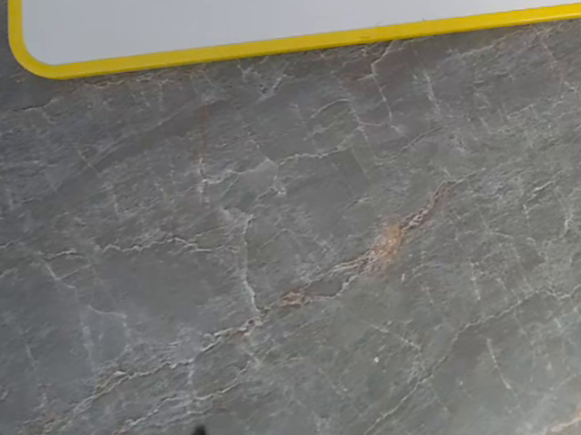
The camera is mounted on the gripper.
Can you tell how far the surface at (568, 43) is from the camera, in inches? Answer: approximately 9.9 inches
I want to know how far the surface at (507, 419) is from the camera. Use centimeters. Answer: approximately 26.0 centimeters
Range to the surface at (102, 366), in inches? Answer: approximately 12.1 inches
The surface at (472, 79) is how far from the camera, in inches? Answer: approximately 10.4 inches
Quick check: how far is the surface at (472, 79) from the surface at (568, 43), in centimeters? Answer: approximately 4.8 centimeters
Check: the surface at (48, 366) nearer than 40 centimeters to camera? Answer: yes
